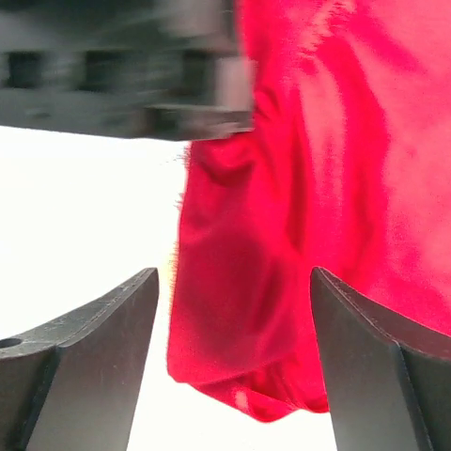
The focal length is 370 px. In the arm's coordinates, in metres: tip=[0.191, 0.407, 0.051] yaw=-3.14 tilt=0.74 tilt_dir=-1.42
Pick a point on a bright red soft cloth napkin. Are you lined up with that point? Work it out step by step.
Bright red soft cloth napkin: pixel (383, 171)
Spot straight below the gripper: (237, 269)
Error right in the picture ≈ 0.063 m
Error up in the picture ≈ 0.043 m
Picture right, in the arm's axes = (cos(yaw), sin(yaw)) = (cos(-3.14), sin(-3.14)) = (-1.000, -0.002)
Picture up, in the arm's axes = (-sin(yaw), cos(yaw)) = (0.002, -1.000)
Move = error right * picture right + error up * picture up = 0.063 * (-1.000, -0.002) + 0.043 * (0.002, -1.000) = (-0.063, -0.043) m
Goal = tip + move = (0.191, 0.407) + (-0.063, -0.043) = (0.128, 0.364) m
Length of the move = sqrt((-0.063)^2 + (-0.043)^2) = 0.076 m
Lined up (within 0.02 m)? 0.076 >= 0.02, so no
